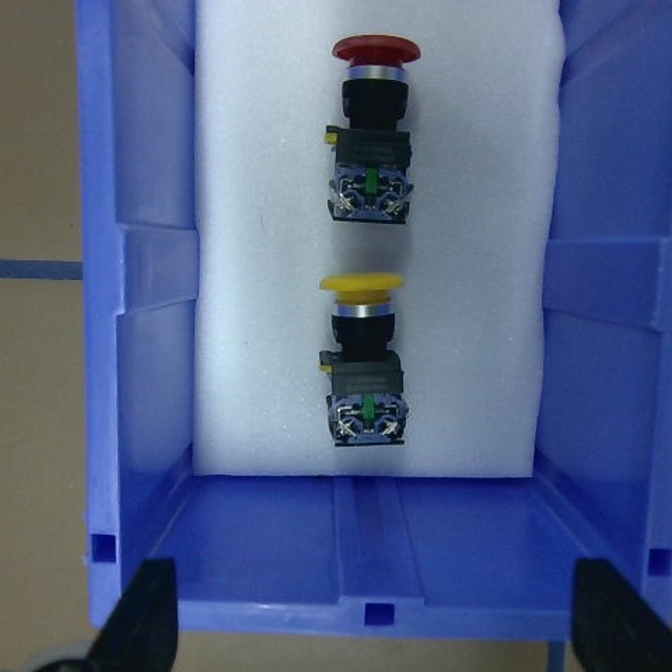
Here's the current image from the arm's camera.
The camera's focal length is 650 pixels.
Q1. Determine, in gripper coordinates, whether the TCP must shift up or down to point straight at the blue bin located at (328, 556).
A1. Down

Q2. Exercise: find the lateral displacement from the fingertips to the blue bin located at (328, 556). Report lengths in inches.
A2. Left: 0.5in

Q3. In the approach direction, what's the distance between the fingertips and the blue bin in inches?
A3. About 3.7in

